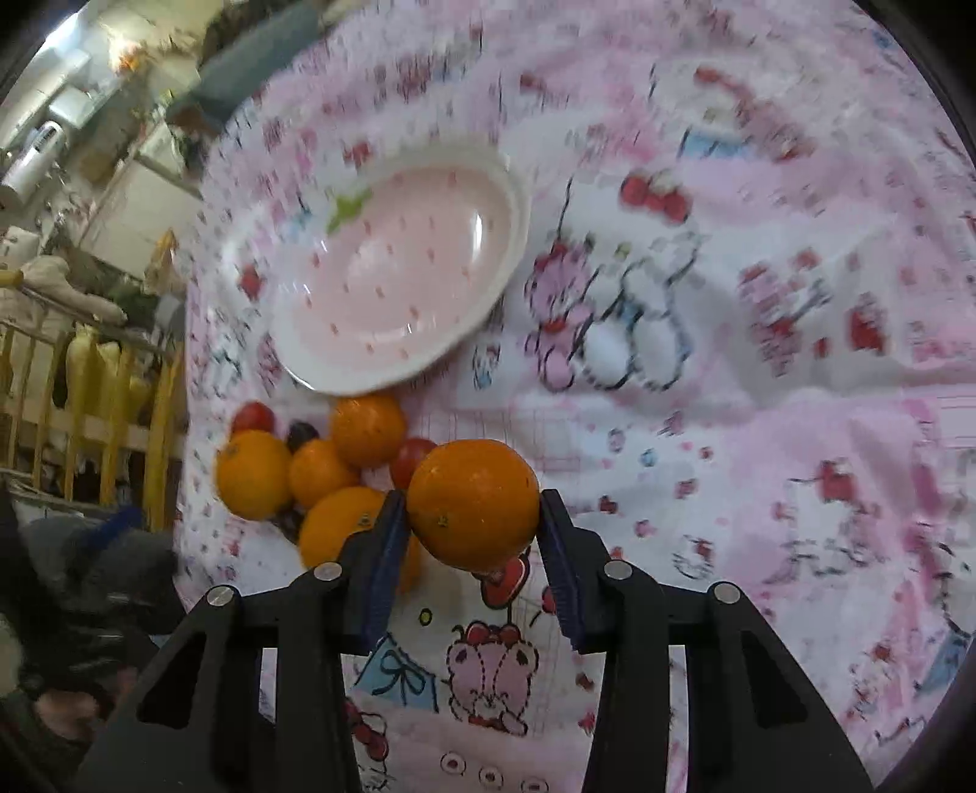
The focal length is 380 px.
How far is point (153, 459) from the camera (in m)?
1.044
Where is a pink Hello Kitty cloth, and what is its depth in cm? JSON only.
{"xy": [726, 345], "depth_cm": 14.2}
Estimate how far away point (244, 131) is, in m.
0.323
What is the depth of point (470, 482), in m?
0.100
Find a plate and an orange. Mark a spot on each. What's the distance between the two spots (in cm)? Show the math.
Plate: at (415, 252), depth ≈ 24.3 cm
Orange: at (473, 496), depth ≈ 9.8 cm
Offset across the image ≈ 13.6 cm
Depth offset = 24.3 − 9.8 = 14.5 cm
Straight-line distance = √(offset across the image² + depth offset²) = √(13.6² + 14.5²) = 19.9 cm
